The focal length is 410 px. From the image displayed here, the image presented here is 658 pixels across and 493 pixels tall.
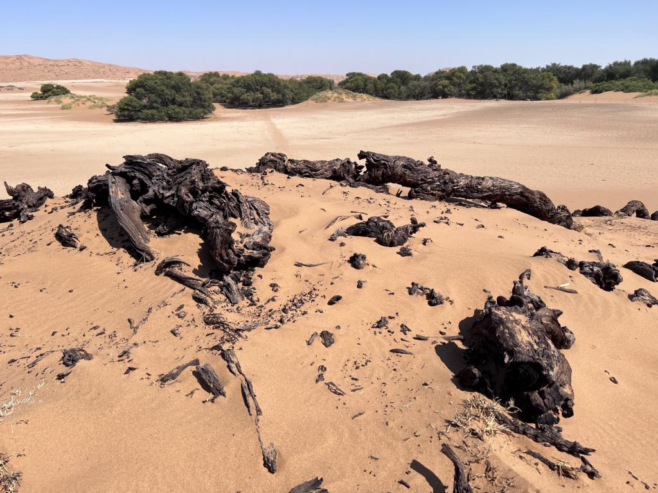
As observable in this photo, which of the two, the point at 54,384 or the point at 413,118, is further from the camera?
the point at 413,118

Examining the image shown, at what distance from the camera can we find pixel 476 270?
5.93 metres

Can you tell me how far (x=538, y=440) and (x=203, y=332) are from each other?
11.9ft

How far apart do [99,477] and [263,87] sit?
179 feet

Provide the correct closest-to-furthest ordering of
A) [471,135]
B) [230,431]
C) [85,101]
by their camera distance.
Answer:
[230,431] < [471,135] < [85,101]

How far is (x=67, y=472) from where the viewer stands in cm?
342

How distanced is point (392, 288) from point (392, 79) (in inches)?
2580

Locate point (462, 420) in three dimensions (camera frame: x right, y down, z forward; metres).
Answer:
(1.20, 1.56, 3.67)

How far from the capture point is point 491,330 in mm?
4227

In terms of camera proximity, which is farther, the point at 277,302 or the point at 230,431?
the point at 277,302

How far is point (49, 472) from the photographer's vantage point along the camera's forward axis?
11.2 ft

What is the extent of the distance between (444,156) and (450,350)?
17.4 m

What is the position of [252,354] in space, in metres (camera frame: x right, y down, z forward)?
(-0.85, 1.20, 4.53)

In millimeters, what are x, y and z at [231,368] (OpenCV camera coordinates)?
(-1034, 1285, 4324)

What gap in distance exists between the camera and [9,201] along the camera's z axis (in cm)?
906

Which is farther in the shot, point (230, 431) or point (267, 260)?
point (267, 260)

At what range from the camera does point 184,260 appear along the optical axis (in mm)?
6137

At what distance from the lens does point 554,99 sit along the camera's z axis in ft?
176

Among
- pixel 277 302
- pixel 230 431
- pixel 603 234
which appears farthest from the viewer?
pixel 603 234

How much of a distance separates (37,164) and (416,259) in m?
19.2

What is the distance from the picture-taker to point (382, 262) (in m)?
6.20

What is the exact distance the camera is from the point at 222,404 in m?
4.01

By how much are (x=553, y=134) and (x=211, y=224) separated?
28.1 metres
